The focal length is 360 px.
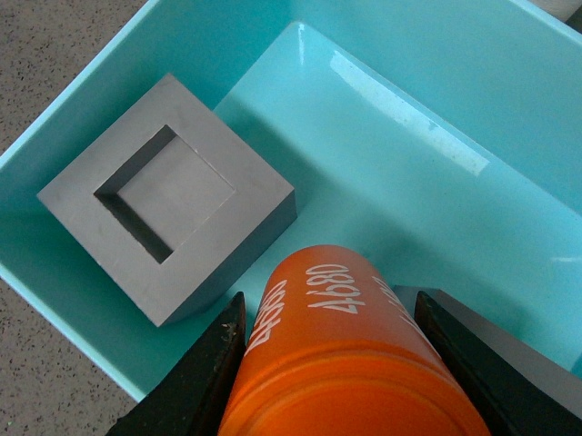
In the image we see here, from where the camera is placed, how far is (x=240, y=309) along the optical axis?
91mm

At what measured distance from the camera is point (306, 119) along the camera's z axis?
0.855ft

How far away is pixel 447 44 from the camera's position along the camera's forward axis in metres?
0.203

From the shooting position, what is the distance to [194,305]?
0.188 m

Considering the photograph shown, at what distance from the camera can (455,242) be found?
0.242 m

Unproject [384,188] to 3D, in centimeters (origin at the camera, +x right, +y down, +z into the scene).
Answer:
(6.4, -2.3, 25.0)

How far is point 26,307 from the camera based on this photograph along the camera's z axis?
0.252 m

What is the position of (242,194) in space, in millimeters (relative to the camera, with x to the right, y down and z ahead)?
(-23, -13, 172)

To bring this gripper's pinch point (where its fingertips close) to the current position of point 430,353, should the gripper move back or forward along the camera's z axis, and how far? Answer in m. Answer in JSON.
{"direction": "back", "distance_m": 0.035}

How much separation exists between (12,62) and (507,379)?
0.377m

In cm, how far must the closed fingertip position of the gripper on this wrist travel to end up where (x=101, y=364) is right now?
10.0

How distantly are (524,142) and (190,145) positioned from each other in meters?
0.201

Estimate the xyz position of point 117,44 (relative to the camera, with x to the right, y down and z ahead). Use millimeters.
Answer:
(-81, -83, 166)

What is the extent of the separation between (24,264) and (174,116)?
3.77 inches

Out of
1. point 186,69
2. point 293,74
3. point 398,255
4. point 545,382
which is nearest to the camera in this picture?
point 545,382

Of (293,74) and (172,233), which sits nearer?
(172,233)

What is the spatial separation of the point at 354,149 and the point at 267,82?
0.082m

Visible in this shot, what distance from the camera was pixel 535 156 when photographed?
22.8cm

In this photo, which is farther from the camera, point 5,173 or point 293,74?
point 293,74

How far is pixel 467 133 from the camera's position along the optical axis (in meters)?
0.251

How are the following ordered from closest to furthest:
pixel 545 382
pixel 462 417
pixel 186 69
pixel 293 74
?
pixel 462 417
pixel 545 382
pixel 186 69
pixel 293 74

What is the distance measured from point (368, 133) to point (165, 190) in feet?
0.482

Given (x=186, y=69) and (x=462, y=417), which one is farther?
(x=186, y=69)

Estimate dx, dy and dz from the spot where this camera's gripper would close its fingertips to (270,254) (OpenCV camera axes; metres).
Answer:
(-0.022, -0.001, 0.145)

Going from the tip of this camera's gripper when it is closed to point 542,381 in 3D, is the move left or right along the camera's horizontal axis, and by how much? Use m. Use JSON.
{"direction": "right", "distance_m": 0.100}

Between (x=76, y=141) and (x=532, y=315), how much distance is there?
28.9 centimetres

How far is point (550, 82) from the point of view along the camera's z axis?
18.0 centimetres
